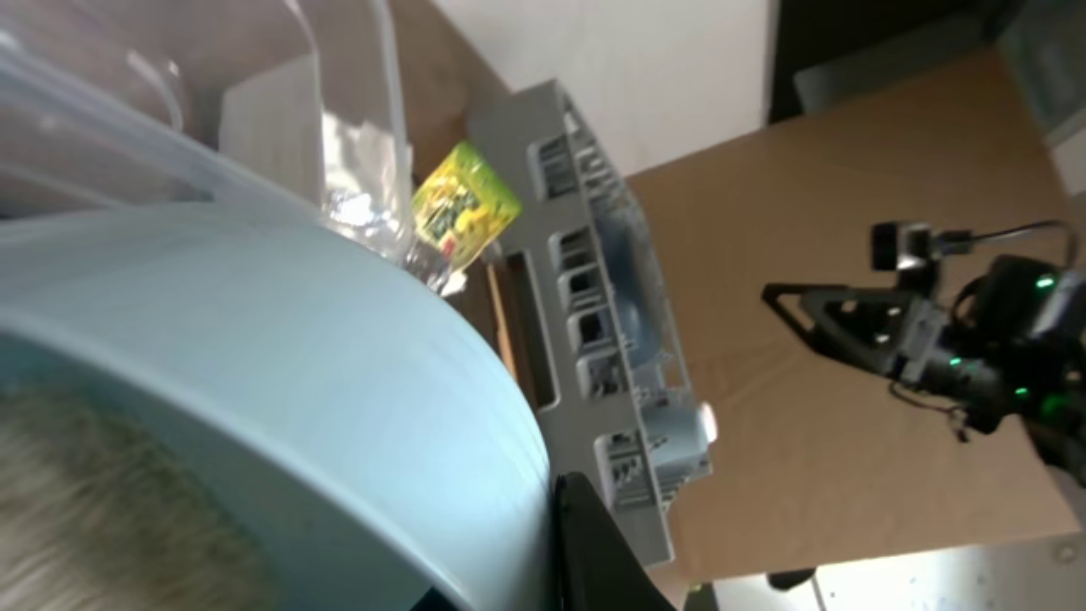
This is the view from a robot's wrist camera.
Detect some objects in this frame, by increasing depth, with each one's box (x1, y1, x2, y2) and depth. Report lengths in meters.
yellow green packet: [412, 143, 521, 270]; 0.338 m
gray dish rack: [468, 81, 711, 565]; 0.478 m

